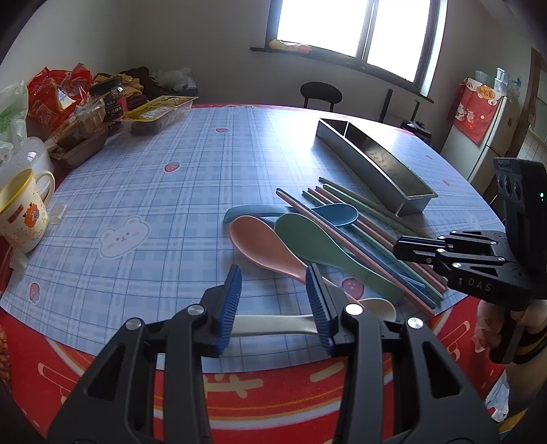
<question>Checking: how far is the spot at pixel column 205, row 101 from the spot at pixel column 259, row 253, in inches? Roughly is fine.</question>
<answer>Around 50 inches.</answer>
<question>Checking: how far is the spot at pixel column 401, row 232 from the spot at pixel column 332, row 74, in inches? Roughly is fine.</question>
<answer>Around 52 inches.</answer>
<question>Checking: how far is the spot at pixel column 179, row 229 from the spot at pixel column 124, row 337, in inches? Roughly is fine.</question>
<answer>Around 7 inches.</answer>
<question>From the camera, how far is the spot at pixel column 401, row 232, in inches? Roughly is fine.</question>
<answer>Around 10 inches.</answer>
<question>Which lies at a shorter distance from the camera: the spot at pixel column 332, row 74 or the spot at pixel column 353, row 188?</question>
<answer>The spot at pixel column 353, row 188.</answer>
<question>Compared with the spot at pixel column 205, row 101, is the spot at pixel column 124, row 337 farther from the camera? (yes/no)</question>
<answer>No.</answer>
